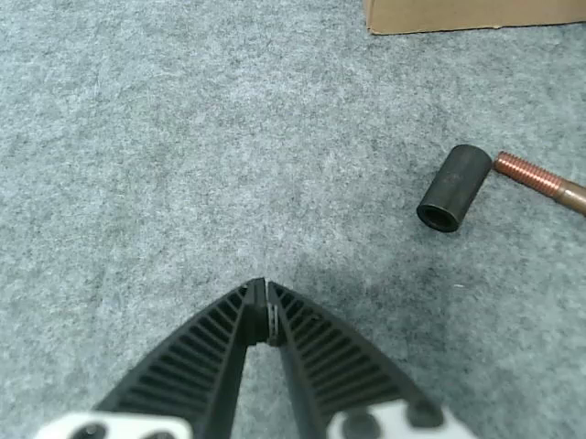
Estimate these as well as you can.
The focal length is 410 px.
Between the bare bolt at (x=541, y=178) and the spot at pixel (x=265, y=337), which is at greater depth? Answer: the bare bolt at (x=541, y=178)
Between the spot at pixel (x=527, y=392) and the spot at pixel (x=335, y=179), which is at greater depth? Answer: the spot at pixel (x=335, y=179)
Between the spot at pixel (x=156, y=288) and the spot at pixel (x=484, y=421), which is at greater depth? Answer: the spot at pixel (x=156, y=288)
